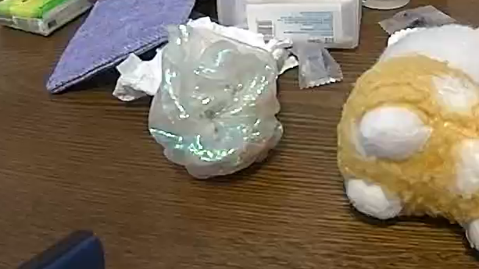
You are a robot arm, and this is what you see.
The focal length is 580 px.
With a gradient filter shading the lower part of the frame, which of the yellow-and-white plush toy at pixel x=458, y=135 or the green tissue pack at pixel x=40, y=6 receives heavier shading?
the yellow-and-white plush toy
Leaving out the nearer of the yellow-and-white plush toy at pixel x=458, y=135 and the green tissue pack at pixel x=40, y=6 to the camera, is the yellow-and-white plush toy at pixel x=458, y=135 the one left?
no
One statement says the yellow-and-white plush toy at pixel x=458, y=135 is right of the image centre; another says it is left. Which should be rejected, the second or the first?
the second
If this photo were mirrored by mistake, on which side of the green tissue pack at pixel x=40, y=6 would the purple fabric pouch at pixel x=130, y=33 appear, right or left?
left
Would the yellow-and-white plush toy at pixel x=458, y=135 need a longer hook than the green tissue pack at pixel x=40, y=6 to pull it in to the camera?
no
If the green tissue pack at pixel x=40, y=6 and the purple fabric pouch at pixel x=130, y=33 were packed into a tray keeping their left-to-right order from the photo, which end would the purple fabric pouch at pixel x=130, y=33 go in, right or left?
right
